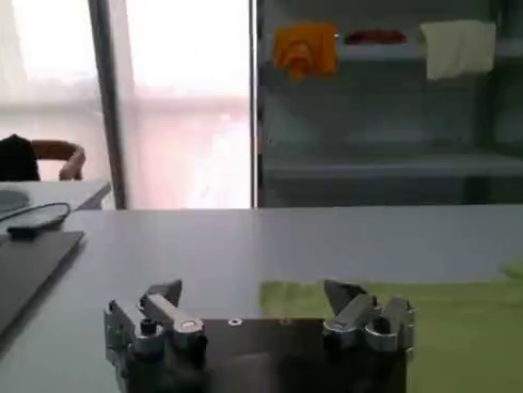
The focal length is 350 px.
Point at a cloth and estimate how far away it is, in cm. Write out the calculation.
Pixel: (460, 40)
Endpoints: (426, 51), (495, 46)
Size in the image = √((495 - 426)² + (51 - 46)²) = 69 px
True size ≈ 19.7 cm
Depth = focal length × true size / size in the image = 350 × 19.7 / 69 = 99.9 cm
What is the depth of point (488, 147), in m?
1.36
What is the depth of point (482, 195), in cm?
146.1
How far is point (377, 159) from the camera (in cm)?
120.2
